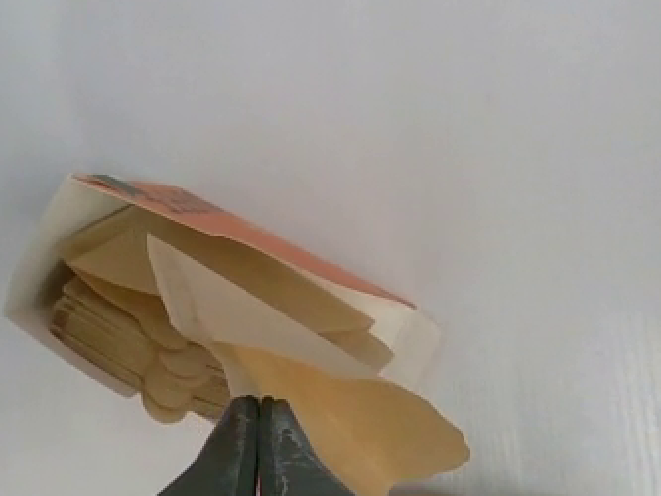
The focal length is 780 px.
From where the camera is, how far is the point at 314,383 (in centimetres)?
17.1

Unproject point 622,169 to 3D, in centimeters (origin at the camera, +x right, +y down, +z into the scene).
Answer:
(13.4, -3.5, 37.2)

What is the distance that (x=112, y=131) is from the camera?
0.382 metres

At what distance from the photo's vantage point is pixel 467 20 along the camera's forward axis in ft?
1.253

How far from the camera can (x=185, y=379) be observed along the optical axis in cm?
27.0

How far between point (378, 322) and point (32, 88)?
0.207m

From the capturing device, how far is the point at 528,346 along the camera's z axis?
365mm

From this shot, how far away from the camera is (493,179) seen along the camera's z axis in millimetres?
373

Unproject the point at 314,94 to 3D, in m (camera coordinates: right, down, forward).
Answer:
(-0.008, -0.073, 0.381)

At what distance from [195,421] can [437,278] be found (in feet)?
0.439

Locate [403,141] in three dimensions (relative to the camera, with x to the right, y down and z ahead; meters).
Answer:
(0.034, -0.049, 0.377)

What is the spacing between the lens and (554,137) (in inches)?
14.75

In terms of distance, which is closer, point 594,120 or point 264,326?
point 264,326

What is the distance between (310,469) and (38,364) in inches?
11.95

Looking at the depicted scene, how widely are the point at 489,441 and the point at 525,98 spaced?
0.161 metres

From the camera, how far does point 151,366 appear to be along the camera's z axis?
0.268m

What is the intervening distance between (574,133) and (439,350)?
11.8 centimetres

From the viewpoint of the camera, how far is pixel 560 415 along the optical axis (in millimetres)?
361

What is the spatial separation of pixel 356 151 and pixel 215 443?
27.4 cm

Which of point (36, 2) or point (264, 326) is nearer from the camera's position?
point (264, 326)

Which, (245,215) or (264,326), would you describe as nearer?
(264,326)
